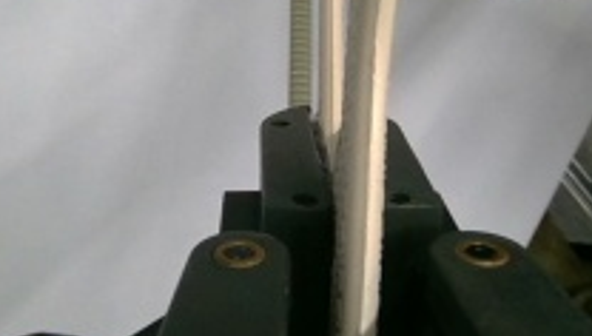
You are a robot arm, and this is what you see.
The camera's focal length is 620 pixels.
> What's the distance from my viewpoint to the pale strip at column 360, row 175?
Close to 2.9 inches.
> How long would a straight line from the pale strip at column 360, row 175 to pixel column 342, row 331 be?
Close to 0.8 inches.
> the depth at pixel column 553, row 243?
Looks like 15.0 inches.
